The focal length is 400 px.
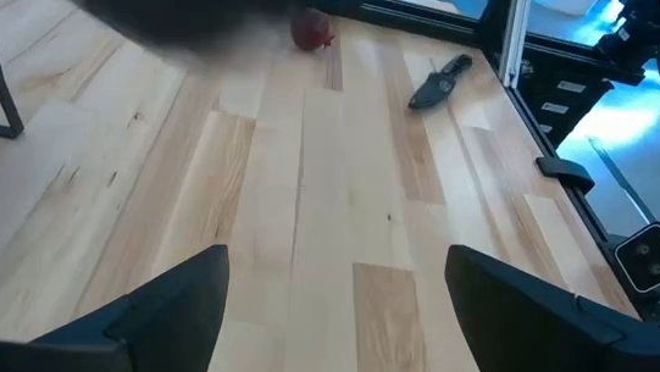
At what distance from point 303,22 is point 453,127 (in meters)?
0.217

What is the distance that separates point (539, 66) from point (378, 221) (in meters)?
0.505

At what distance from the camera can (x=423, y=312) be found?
0.270 metres

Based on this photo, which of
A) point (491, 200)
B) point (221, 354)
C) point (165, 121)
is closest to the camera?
point (221, 354)

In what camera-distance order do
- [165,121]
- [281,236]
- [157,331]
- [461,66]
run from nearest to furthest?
[157,331]
[281,236]
[165,121]
[461,66]

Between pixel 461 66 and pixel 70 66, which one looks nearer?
pixel 70 66

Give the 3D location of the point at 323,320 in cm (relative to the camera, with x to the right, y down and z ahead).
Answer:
(-0.4, 8.5, 24.8)

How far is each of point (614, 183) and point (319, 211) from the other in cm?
244.4

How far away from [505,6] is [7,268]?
65.9cm

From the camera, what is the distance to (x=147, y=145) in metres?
0.315

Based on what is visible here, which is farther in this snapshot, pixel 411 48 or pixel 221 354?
pixel 411 48

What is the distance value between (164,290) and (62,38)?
17.18 inches

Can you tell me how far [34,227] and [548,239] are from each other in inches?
15.69

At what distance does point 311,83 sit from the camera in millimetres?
444

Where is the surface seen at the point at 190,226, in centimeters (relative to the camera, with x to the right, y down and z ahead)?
(-9.8, 2.8, 27.1)

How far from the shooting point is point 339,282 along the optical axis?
0.270m

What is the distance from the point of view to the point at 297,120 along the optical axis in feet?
1.276

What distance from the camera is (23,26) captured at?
39.0 cm

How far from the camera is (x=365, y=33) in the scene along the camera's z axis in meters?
0.575

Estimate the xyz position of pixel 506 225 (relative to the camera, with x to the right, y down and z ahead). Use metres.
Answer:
(0.155, 0.035, 0.355)

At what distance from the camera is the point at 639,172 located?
2.355m

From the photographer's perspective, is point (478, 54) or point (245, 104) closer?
point (245, 104)

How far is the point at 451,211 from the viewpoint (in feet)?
1.149
